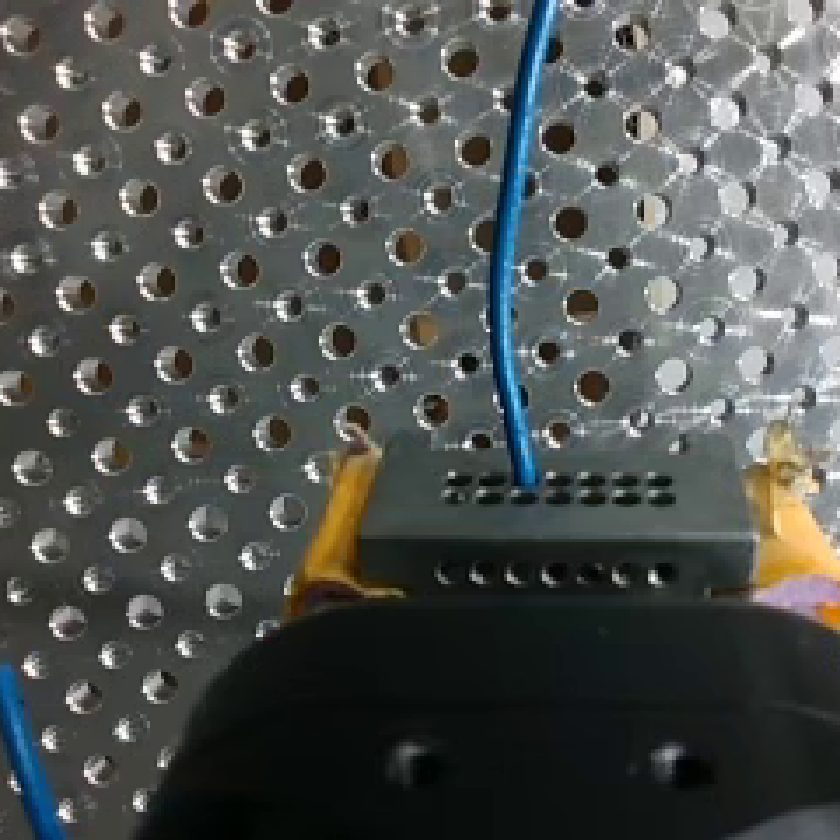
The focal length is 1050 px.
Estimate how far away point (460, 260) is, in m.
0.250
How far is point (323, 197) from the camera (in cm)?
24.8
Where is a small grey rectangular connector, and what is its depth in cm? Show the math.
Location: (631, 523)
Edges: (365, 516), (750, 516)
Apparent size = 750 - 365 = 385 px
Real size ≈ 4.2 cm
Distance from the camera = focal length * real size / apparent size = 1050 * 4.2 / 385 = 11.5 cm
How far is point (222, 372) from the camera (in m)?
0.255
